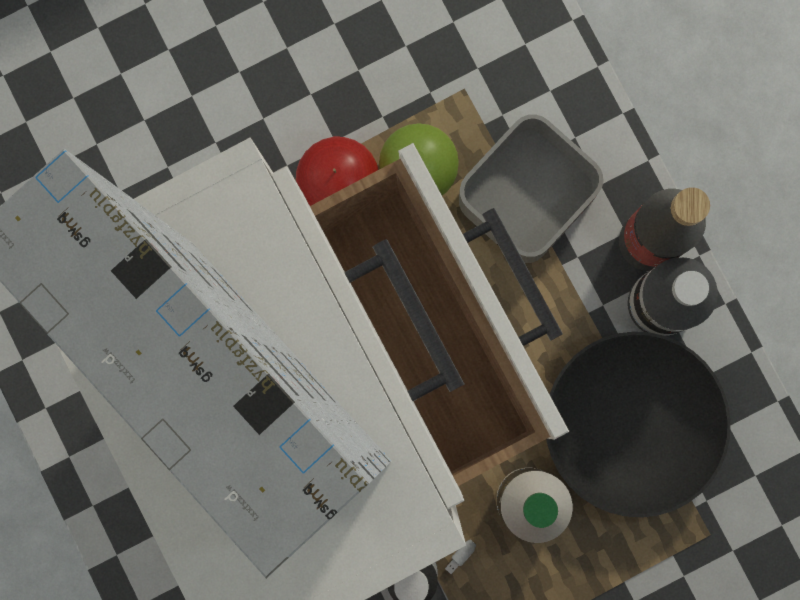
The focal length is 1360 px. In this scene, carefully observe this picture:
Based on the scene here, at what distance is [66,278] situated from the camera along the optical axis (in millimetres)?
539

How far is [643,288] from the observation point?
4.144 feet

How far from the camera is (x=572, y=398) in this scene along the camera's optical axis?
4.397 ft

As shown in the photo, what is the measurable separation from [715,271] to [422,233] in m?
0.42

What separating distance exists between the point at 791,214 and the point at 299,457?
1.85 meters

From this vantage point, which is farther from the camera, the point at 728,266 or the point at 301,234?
the point at 728,266

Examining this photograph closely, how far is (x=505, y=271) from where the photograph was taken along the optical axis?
1.37 meters

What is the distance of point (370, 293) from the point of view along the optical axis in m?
1.09

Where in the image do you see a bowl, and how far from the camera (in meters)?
(639, 424), 1.346 meters

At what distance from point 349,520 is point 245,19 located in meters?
0.73

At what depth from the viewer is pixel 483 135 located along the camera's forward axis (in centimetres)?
137.9

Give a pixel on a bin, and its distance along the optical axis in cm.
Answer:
[532,185], 137.0 cm

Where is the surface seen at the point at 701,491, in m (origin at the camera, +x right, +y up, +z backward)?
(0.286, -0.182, -1.294)

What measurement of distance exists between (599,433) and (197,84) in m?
0.54

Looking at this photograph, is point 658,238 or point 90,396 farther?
point 658,238

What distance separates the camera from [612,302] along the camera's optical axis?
4.473ft

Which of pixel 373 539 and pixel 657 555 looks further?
pixel 657 555

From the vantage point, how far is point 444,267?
1.02 metres

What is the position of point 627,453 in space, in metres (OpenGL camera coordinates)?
(0.224, -0.151, -1.344)
